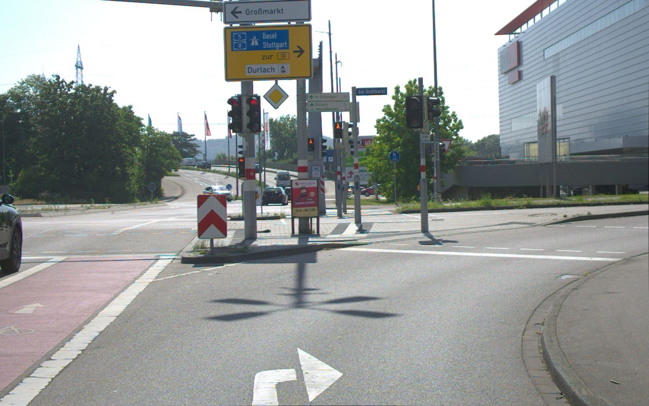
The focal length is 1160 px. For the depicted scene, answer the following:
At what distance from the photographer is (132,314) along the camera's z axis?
13.1 meters

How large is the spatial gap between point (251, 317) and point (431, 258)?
7.99 m

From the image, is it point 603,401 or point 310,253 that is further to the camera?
point 310,253

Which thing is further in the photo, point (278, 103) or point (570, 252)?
point (278, 103)

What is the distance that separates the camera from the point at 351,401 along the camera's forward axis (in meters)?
8.15

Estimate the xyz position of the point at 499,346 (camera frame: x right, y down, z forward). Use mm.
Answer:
(1609, 1331, 10519)

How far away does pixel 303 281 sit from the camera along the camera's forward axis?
54.5 ft

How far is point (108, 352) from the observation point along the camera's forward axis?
411 inches

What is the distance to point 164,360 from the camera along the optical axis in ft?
32.6

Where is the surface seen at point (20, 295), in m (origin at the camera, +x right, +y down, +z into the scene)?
(-3.98, 1.26, 15.27)

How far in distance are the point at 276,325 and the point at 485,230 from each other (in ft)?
51.2

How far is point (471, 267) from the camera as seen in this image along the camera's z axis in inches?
734

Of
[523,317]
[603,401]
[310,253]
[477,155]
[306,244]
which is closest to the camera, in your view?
[603,401]

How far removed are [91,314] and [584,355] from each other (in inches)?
236

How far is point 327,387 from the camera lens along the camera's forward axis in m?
8.64

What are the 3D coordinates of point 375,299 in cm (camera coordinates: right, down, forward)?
(65, 124, 1434)

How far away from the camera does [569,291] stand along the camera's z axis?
1502cm

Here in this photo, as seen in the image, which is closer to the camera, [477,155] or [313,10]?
[313,10]

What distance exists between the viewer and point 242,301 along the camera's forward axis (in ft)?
46.7

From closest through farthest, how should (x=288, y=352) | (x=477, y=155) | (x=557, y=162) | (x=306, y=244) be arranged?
(x=288, y=352), (x=306, y=244), (x=557, y=162), (x=477, y=155)

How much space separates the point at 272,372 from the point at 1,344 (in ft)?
9.65

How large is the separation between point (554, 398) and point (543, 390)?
0.22 meters

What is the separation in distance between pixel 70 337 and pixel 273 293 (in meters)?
4.18
